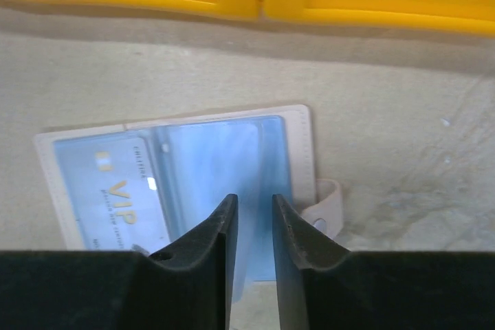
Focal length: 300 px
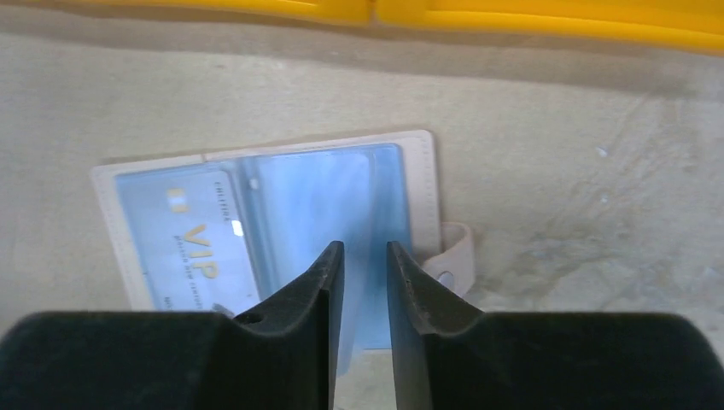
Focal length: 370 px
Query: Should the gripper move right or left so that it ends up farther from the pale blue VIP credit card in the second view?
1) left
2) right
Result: 2)
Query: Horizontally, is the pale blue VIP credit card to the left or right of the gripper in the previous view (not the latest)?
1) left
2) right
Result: 1)
